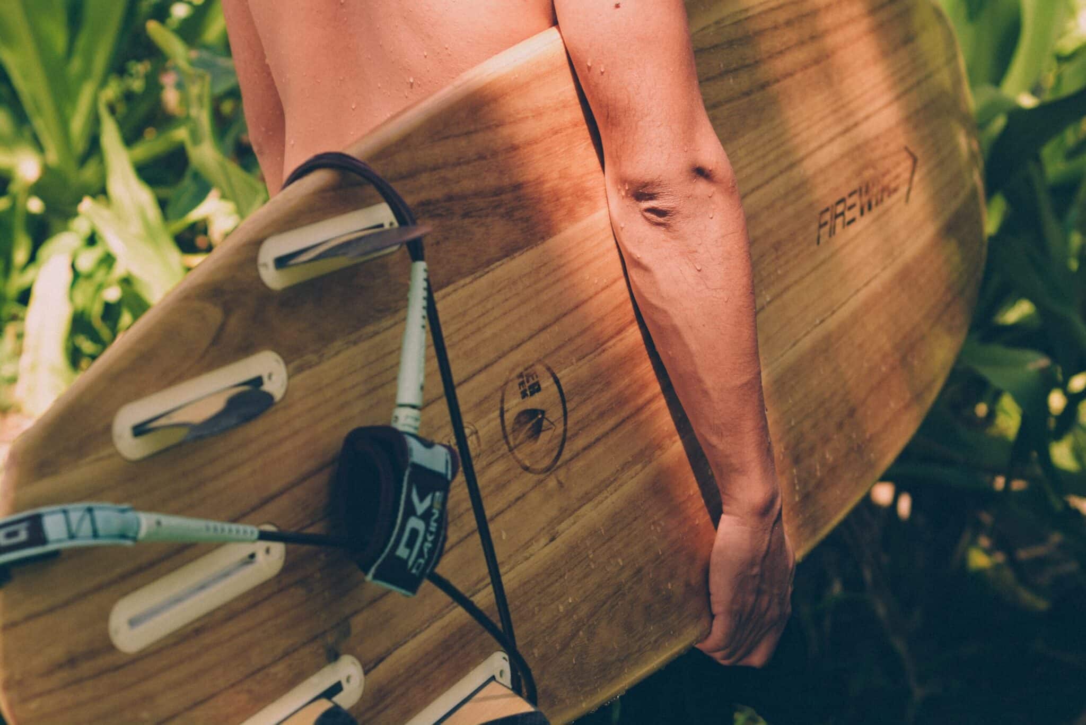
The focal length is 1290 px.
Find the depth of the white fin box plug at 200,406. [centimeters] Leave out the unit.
92.5
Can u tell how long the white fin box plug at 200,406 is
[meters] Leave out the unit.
0.133
